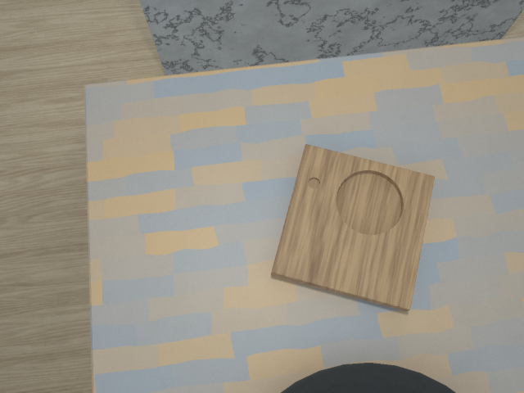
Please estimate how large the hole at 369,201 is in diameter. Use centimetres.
approximately 5.3 cm
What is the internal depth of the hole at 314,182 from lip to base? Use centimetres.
approximately 0.3 cm
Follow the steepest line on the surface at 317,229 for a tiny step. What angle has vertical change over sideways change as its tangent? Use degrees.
approximately 0 degrees
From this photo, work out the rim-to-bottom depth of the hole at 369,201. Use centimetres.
approximately 0.7 cm
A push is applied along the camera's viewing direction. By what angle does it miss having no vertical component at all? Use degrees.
approximately 73 degrees
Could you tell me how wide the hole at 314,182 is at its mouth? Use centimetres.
approximately 0.9 cm
